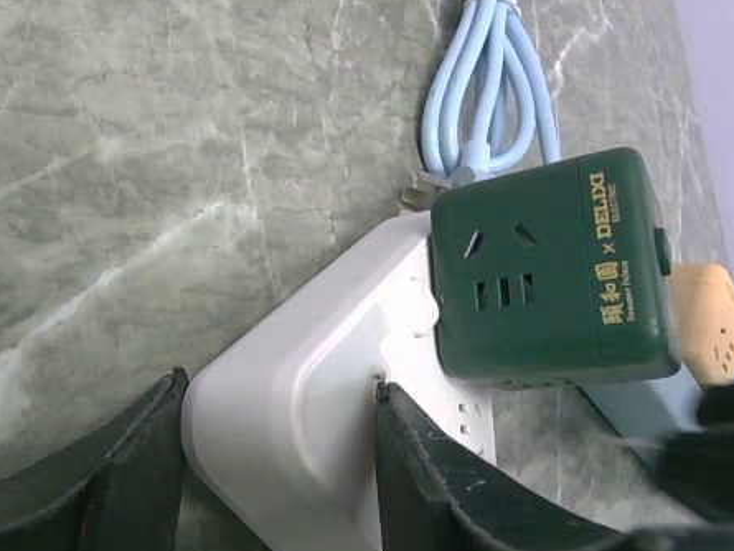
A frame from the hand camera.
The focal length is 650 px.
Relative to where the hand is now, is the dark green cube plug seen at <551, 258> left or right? Horizontally, the dark green cube plug seen at <551, 258> is offset from the gripper to the right.
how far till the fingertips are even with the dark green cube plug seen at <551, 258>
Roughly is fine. The approach-axis offset between the TCP and the dark green cube plug seen at <551, 258> is 4 centimeters.
